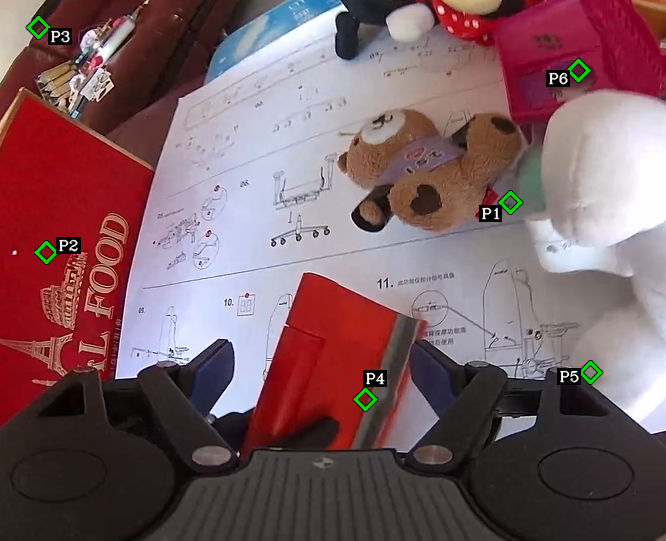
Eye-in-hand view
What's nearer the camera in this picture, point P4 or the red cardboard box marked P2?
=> point P4
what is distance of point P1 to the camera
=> 0.19m
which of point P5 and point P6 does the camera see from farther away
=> point P6
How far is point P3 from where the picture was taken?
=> 1.18m
